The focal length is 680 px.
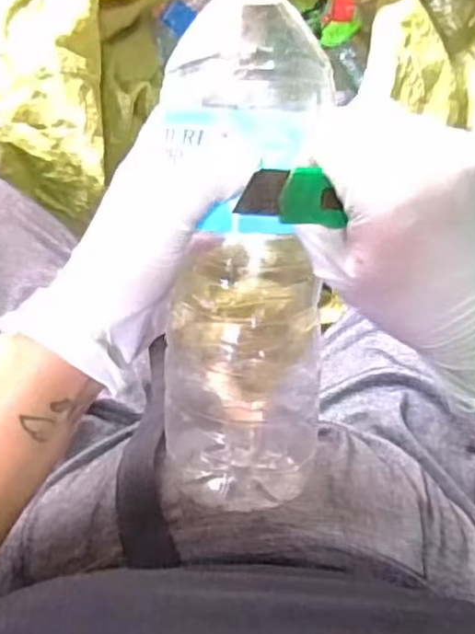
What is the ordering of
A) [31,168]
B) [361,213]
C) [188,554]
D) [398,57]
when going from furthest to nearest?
[398,57] > [31,168] > [188,554] > [361,213]

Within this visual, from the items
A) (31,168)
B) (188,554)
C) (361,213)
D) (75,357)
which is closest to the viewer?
(361,213)

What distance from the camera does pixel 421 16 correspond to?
78.7cm

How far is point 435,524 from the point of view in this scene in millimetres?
357

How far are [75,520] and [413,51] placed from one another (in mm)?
650

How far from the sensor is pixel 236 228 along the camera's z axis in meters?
0.293

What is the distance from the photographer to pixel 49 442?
1.002ft

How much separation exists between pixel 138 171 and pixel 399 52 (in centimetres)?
56.2

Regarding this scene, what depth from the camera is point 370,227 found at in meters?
0.243

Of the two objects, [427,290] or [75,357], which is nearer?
[427,290]

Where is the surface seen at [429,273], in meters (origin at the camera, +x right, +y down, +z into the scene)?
(0.070, -0.016, 0.248)

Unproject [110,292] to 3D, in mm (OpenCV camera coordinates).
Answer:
(-55, -11, 291)

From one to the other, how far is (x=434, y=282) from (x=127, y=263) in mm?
126

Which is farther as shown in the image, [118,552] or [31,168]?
[31,168]

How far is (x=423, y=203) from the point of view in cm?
23.5

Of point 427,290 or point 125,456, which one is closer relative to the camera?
point 427,290

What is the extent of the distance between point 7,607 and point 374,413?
0.936 ft

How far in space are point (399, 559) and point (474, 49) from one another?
0.690 metres

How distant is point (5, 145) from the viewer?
2.269 ft

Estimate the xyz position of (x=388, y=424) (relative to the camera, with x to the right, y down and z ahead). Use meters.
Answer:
(0.098, 0.070, 0.445)

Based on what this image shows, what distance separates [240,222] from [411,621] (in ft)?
0.543

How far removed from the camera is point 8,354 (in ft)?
0.968

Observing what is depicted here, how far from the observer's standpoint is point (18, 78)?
0.682 metres
